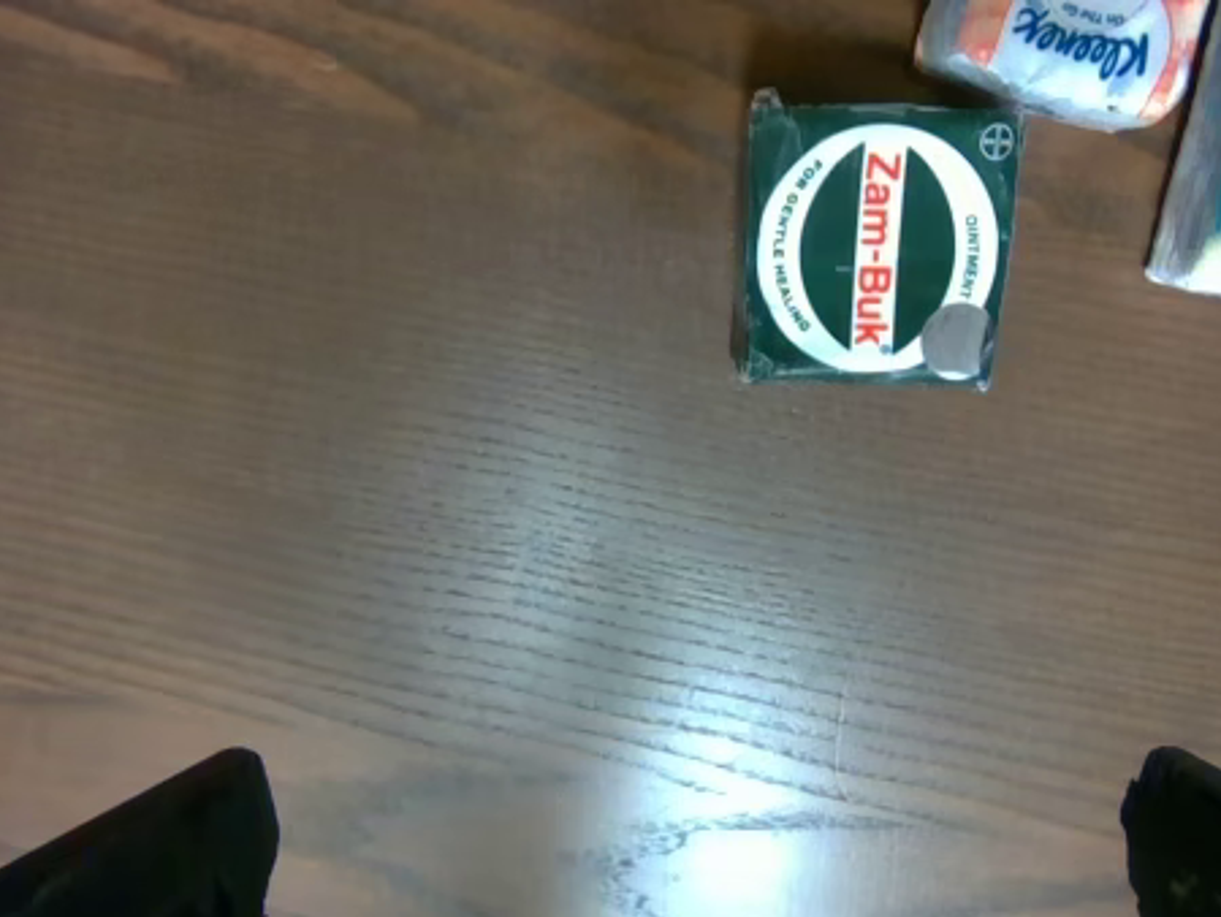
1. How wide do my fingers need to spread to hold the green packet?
About 0.060 metres
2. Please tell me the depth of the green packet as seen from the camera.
About 0.199 metres
